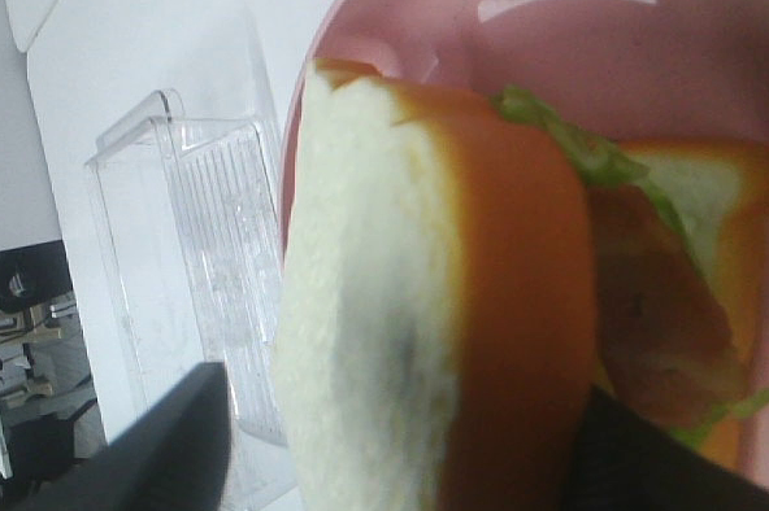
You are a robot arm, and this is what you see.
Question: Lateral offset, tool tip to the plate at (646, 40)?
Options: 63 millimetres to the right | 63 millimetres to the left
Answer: 63 millimetres to the right

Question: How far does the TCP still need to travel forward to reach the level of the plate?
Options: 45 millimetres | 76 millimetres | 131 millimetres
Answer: 45 millimetres

